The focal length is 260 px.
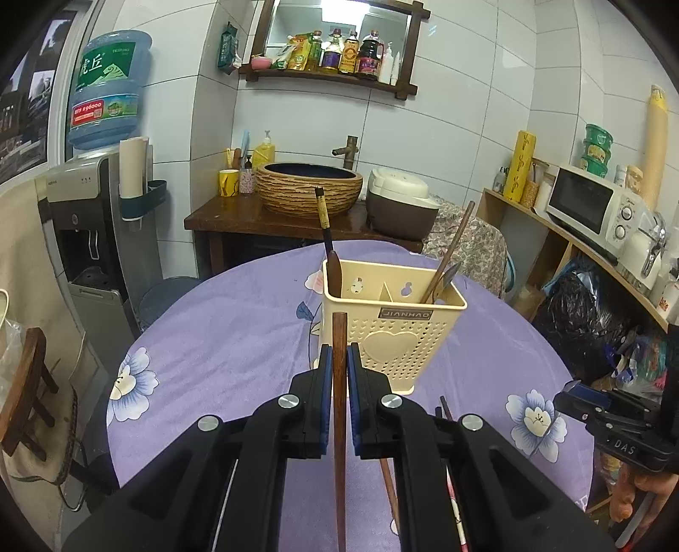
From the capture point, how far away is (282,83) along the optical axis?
0.864m

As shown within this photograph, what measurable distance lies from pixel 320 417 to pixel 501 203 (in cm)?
151.4

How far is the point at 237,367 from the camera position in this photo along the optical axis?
0.311 m

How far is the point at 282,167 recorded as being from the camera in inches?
37.45

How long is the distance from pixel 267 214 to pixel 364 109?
0.659m

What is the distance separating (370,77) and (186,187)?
810 mm

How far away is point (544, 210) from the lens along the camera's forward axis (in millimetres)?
850

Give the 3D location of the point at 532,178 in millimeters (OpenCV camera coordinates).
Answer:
(929, -513, 926)

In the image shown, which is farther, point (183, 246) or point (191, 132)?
point (183, 246)

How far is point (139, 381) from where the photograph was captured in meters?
0.247

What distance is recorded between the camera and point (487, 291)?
57.9 centimetres

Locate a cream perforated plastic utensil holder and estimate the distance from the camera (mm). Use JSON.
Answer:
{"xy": [393, 336], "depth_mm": 248}

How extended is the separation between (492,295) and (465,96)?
40.12 inches

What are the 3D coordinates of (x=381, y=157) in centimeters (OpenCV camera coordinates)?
(19.2, -58.5, 108.7)

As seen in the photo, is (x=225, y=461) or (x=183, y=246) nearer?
(x=225, y=461)

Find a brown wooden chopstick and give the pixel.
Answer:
(340, 425)

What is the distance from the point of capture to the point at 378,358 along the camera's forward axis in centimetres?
26.8

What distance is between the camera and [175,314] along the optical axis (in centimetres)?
35.8

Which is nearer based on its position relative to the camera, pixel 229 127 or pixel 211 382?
pixel 211 382
